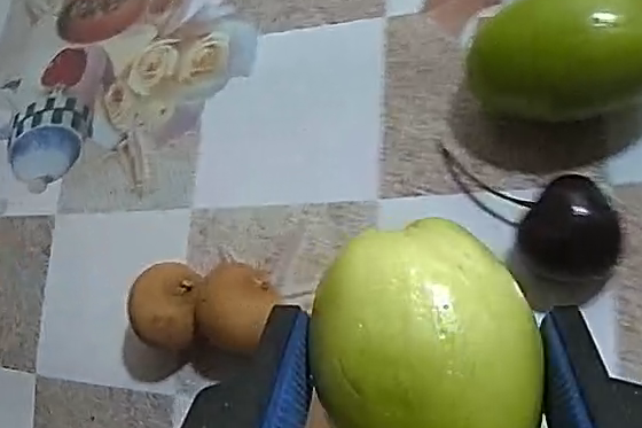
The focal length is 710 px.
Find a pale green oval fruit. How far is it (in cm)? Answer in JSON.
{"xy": [424, 348], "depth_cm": 10.1}
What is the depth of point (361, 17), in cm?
22.9
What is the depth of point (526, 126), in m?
0.20
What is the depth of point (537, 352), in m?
0.11
